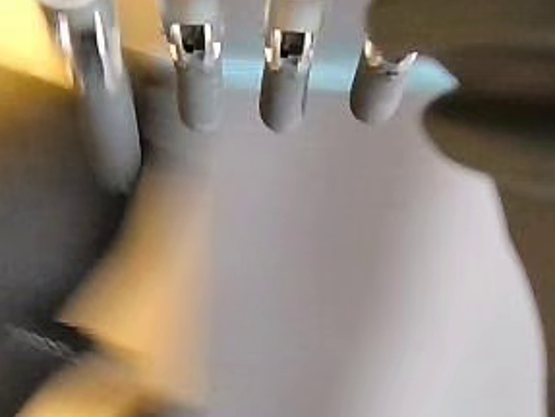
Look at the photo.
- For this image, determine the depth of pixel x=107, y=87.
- 17.0cm
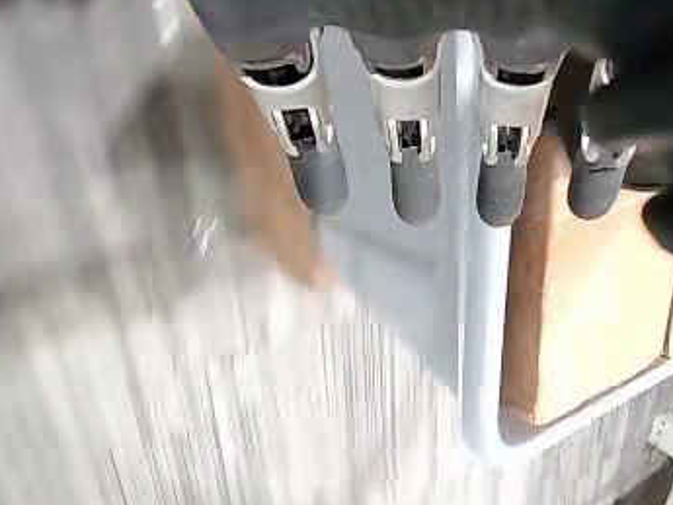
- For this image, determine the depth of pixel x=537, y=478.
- 133.4cm
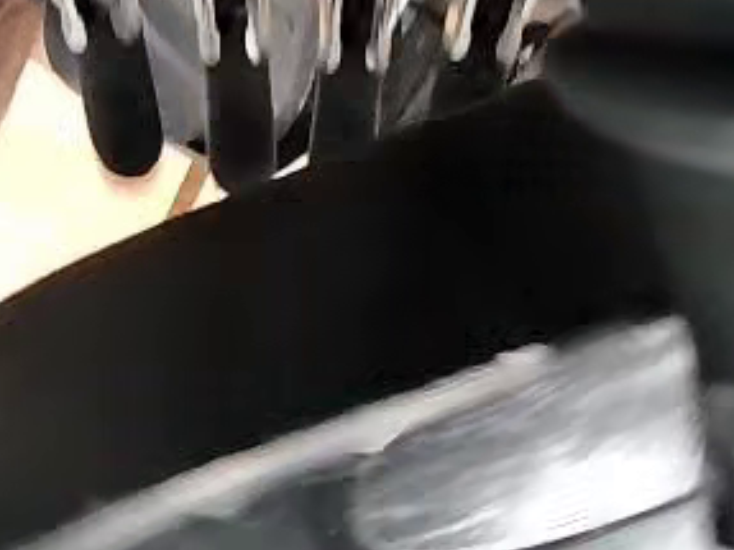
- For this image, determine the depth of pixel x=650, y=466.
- 6.1cm
